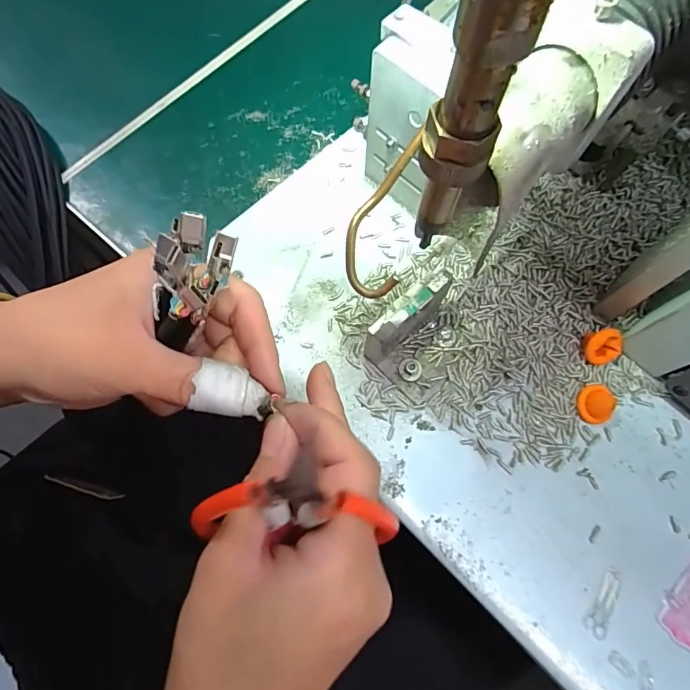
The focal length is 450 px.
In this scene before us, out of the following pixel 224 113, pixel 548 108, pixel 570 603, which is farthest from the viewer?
pixel 224 113

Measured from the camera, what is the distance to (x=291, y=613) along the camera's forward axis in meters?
0.132

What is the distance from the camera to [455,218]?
187 mm

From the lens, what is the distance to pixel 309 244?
10.61 inches

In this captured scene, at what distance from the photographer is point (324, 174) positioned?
28.3 centimetres

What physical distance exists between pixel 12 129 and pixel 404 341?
285 mm

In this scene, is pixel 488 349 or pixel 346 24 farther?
pixel 346 24

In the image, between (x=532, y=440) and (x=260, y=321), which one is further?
(x=532, y=440)

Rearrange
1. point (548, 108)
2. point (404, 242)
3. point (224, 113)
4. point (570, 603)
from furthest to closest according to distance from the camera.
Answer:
point (224, 113)
point (404, 242)
point (570, 603)
point (548, 108)

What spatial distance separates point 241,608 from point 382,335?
0.121m

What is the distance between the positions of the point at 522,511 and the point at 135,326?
0.640 ft

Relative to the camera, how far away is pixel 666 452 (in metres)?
0.232

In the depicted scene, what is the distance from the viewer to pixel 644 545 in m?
0.216

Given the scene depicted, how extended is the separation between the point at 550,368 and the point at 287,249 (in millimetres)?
162

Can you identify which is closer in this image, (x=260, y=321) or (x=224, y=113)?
(x=260, y=321)

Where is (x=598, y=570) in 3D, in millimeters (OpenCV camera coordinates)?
(120, 107, 213)

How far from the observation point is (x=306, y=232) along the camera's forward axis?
0.890 feet

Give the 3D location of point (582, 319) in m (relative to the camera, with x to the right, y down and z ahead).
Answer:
(0.133, -0.014, 0.253)

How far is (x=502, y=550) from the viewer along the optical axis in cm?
21.5

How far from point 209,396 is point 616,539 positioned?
0.663 ft

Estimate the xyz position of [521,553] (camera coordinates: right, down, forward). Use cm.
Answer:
(8.4, 9.9, 21.6)

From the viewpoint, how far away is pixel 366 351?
246 mm

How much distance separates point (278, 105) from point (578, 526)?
321 mm
